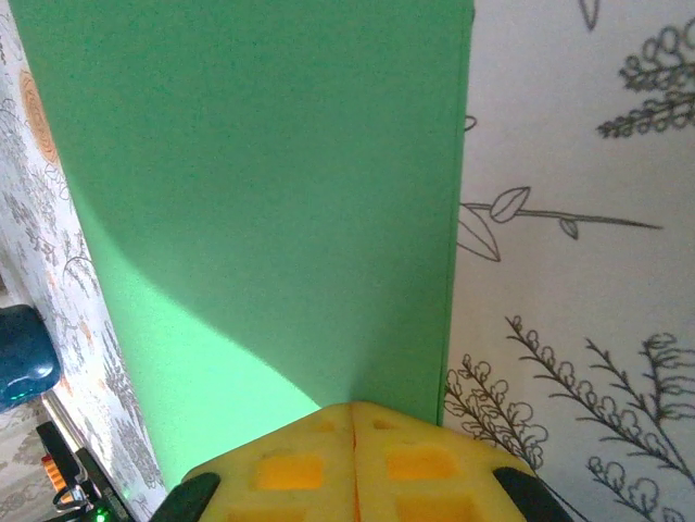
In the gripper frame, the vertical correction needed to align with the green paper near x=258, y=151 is 6 cm up.
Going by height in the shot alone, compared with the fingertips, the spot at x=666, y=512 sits lower.
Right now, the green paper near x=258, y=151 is 6 cm from the gripper tips.
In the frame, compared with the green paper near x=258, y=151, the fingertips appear lower.
